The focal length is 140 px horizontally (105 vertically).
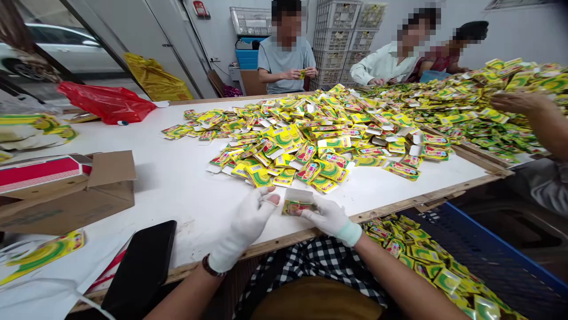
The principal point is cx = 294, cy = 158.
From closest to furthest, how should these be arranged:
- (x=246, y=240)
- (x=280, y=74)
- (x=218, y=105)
1. (x=246, y=240)
2. (x=218, y=105)
3. (x=280, y=74)

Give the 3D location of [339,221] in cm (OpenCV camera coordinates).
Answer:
(8.5, 15.7, 26.7)

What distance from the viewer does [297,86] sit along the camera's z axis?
1.318 metres

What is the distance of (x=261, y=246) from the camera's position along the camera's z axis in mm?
292

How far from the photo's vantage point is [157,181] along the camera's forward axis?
45.5 cm

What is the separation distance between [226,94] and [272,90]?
134.5 centimetres

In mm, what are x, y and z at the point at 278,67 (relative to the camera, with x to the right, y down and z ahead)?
(-132, -995, 1158)

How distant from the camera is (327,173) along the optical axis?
429 mm

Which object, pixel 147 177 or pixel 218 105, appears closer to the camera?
pixel 147 177

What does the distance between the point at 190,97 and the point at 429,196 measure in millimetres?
2674

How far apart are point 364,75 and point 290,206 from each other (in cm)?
134.9

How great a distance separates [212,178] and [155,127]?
58.3 centimetres

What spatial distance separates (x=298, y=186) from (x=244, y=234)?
0.792ft

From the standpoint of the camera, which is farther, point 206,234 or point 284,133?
point 284,133

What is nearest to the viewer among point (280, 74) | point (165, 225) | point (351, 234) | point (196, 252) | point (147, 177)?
point (351, 234)

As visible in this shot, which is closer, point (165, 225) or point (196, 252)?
point (196, 252)

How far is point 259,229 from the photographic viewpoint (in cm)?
22.9

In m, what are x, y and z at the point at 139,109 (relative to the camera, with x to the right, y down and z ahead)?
(-0.870, -0.362, 0.789)

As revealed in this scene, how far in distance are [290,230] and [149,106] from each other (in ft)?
3.976

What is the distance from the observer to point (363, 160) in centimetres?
49.5

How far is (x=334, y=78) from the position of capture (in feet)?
8.163

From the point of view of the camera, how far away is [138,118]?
2.521 ft

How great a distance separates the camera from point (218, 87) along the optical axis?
6.732 feet
